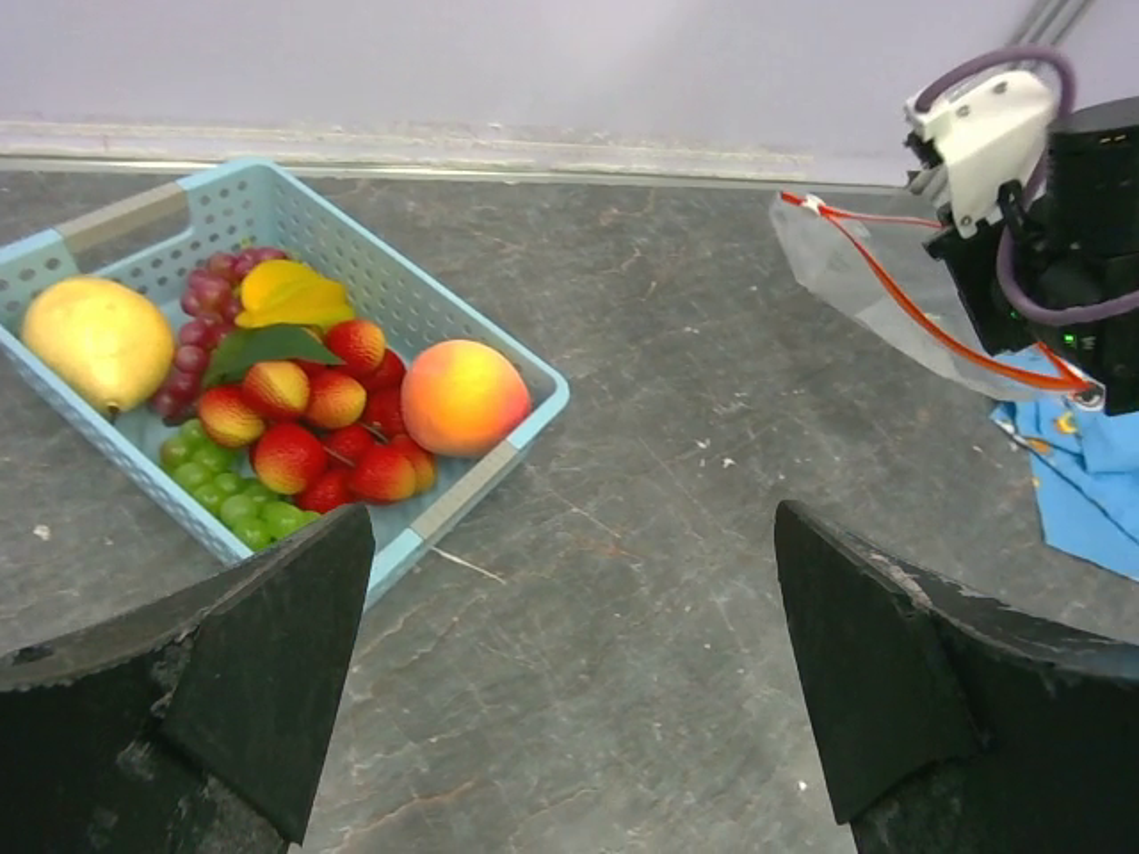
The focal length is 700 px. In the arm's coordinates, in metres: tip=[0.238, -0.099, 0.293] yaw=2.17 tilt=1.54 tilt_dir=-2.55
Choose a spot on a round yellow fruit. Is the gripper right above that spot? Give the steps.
Round yellow fruit: at (89, 328)
Where the gripper would land: (442, 782)
Error right in the picture ≈ -0.230 m
Error up in the picture ≈ 0.209 m
Picture right, in the arm's axes = (cos(yaw), sin(yaw)) = (cos(2.17), sin(2.17)) = (-0.564, 0.826)
Picture up, in the arm's axes = (-sin(yaw), cos(yaw)) = (-0.826, -0.564)
Move = error right · picture right + error up · picture up = -0.230 · (-0.564, 0.826) + 0.209 · (-0.826, -0.564) = (-0.043, -0.308) m
Target = tip + move = (0.238, -0.099) + (-0.043, -0.308) = (0.195, -0.407) m
Length of the move = √((-0.043)² + (-0.308)²) = 0.311 m
Lined up (within 0.02 m)? 0.311 ≥ 0.02, so no
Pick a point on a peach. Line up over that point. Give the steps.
Peach: at (465, 395)
Where the gripper would land: (442, 782)
Error right in the picture ≈ -0.016 m (measured parallel to the ground, though from here the point appears right of the landing spot)
Error up in the picture ≈ 0.190 m
Picture right, in the arm's axes = (cos(yaw), sin(yaw)) = (cos(2.17), sin(2.17)) = (-0.564, 0.826)
Picture up, in the arm's axes = (-sin(yaw), cos(yaw)) = (-0.826, -0.564)
Move = error right · picture right + error up · picture up = -0.016 · (-0.564, 0.826) + 0.190 · (-0.826, -0.564) = (-0.148, -0.120) m
Target = tip + move = (0.238, -0.099) + (-0.148, -0.120) = (0.090, -0.219) m
Length of the move = √((-0.148)² + (-0.120)²) = 0.191 m
Lined up before the move (within 0.02 m)? 0.191 ≥ 0.02, so no
